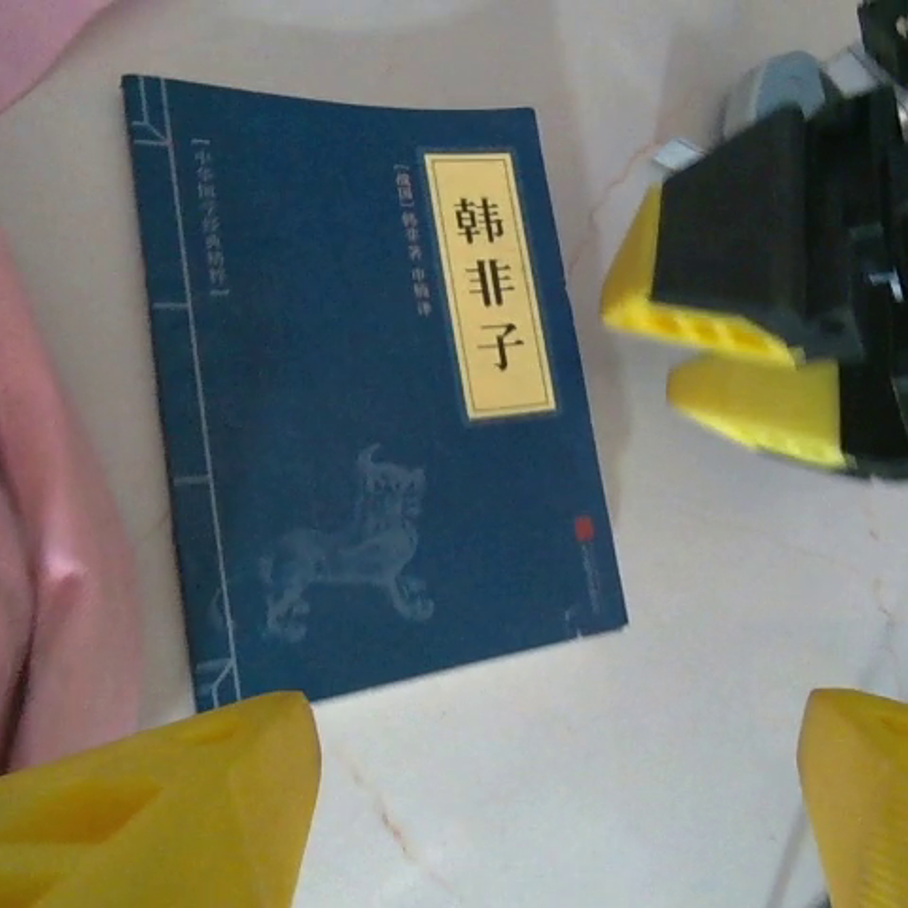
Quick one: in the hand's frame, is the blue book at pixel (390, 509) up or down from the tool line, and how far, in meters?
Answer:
It's 0.036 meters down.
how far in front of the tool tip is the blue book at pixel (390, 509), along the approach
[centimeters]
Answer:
11.8 centimeters or so.
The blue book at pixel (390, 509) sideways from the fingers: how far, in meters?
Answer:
Estimate: 0.047 meters to the left.
